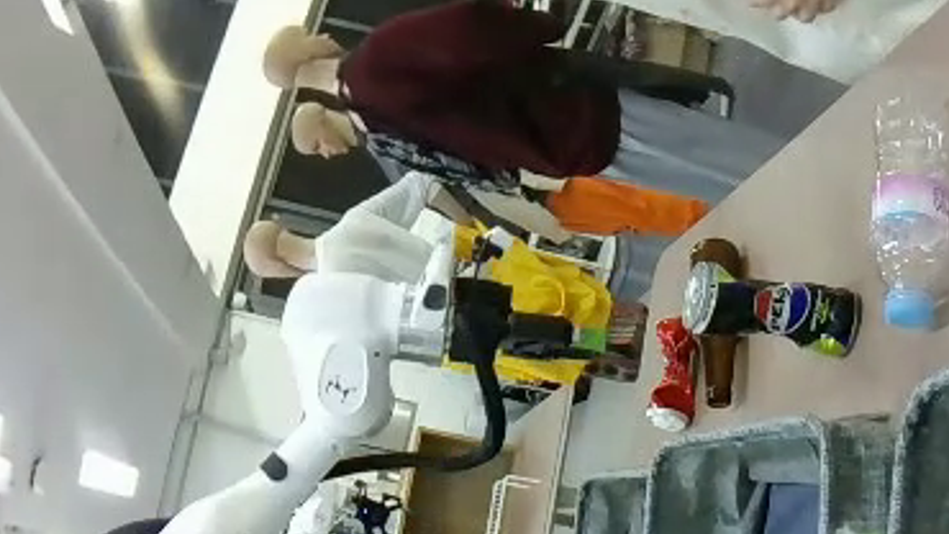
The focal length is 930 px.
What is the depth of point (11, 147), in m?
2.594
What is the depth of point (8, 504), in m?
2.918
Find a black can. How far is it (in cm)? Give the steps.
Pixel: (819, 317)
Edges: (685, 296), (857, 324)
Size in pixels = sqrt((857 - 685)**2 + (324 - 296)**2) = 174 px
True size ~ 13.7 cm
Depth = focal length * true size / size in pixels = 930 * 13.7 / 174 = 73.2 cm
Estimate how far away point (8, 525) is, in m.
2.937
